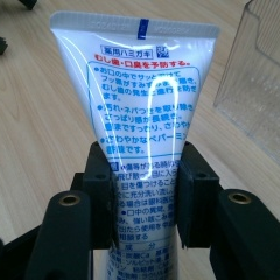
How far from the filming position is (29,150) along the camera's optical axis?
0.238 metres

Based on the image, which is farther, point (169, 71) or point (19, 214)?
point (19, 214)

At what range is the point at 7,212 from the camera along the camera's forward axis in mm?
208

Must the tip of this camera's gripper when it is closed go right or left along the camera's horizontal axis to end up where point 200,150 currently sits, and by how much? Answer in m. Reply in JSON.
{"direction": "right", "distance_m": 0.056}

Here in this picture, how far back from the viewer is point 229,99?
244mm

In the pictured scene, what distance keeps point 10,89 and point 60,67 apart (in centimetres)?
6.3

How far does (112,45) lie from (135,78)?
13mm

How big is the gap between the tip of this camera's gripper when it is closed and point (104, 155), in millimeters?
27

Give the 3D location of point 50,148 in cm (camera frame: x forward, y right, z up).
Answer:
(24.0, -8.7, -0.8)

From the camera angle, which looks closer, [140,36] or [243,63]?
[140,36]

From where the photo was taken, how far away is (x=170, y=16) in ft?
1.130

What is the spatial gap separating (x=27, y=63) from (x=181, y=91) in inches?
10.67

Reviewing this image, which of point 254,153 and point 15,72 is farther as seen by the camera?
point 15,72

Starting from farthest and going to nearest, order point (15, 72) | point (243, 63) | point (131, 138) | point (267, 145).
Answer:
point (15, 72) > point (267, 145) > point (243, 63) > point (131, 138)

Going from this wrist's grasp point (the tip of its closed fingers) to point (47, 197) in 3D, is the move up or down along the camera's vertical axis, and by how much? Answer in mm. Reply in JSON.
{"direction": "down", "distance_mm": 44}

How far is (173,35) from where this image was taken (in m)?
0.087

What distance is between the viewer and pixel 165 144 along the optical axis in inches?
3.34

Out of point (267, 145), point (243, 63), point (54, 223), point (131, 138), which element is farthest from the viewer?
point (267, 145)

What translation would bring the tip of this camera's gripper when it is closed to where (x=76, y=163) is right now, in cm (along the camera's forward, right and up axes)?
(12.0, -5.9, -1.6)

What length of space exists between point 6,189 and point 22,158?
3.3 cm

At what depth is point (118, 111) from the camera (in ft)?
0.273

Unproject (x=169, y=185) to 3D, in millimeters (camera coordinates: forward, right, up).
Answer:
(85, 10, -15)

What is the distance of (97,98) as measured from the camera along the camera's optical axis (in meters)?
0.083

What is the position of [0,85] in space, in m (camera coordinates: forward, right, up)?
(0.280, -0.161, 0.063)

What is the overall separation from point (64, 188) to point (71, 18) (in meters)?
0.170

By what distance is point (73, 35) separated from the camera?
8.1 cm

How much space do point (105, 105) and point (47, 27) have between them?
0.309 meters
